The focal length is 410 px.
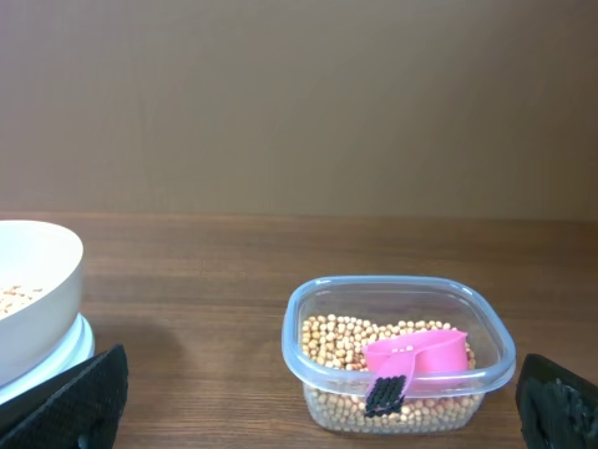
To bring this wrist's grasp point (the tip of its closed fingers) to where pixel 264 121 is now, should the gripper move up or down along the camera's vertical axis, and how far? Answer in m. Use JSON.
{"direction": "up", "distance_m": 0.181}

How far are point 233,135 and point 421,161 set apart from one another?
28.1 centimetres

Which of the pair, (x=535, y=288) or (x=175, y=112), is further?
(x=175, y=112)

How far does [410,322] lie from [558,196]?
17.34 inches

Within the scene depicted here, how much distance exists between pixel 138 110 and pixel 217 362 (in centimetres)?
38.6

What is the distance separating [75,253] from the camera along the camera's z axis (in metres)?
0.324

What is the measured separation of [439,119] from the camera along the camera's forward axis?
571mm

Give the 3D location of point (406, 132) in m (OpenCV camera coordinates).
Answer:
(0.158, -0.134, 0.581)

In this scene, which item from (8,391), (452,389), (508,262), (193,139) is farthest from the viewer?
(193,139)

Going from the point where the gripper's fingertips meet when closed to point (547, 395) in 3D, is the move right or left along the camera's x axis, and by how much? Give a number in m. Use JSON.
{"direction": "right", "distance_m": 0.046}

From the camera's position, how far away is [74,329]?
0.333 meters

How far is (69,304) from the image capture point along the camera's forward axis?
30.4cm

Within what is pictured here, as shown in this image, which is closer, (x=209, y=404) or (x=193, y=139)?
(x=209, y=404)

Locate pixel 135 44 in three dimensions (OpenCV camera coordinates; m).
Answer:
(-0.213, -0.235, 0.537)

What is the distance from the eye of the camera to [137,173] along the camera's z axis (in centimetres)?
61.5

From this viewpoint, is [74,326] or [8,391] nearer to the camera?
[8,391]

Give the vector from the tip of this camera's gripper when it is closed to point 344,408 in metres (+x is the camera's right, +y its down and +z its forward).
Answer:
(0.025, 0.087, 0.171)

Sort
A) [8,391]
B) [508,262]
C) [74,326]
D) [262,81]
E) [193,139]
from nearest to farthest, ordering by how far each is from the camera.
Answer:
1. [8,391]
2. [74,326]
3. [508,262]
4. [262,81]
5. [193,139]

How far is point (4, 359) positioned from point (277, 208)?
417 mm

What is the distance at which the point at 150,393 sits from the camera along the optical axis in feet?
1.064

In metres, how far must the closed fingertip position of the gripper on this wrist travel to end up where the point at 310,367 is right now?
0.165

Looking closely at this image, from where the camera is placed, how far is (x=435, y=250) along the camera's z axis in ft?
1.773

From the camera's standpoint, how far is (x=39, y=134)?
591 mm

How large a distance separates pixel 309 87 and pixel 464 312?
0.369m

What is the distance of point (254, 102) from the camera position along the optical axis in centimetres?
56.7

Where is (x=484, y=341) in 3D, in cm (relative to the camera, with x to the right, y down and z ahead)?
(14.2, 8.9, 30.0)

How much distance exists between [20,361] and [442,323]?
0.315m
